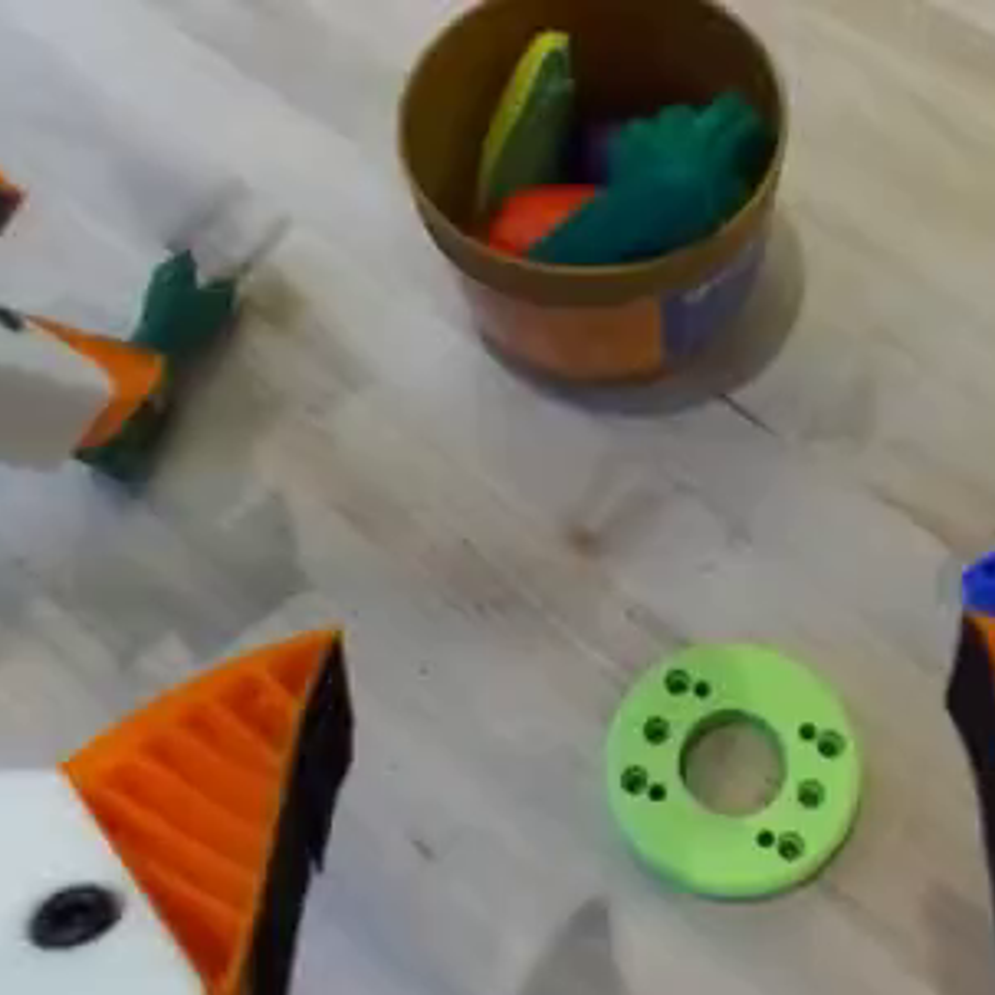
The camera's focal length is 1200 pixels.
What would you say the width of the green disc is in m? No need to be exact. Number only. 0.09
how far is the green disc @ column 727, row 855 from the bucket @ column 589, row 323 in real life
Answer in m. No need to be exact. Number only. 0.19
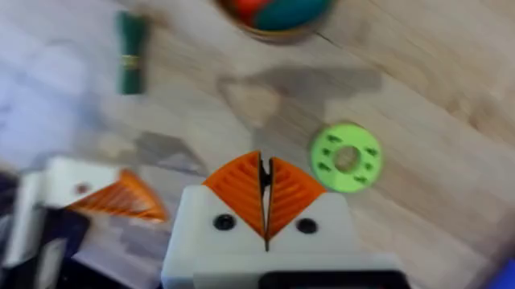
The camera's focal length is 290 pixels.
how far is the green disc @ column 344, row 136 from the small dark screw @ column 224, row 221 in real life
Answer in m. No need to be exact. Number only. 0.28
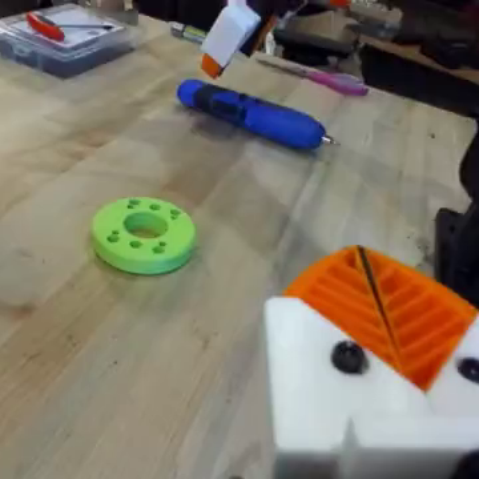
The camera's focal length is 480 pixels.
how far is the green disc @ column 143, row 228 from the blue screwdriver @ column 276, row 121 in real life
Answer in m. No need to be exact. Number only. 0.27
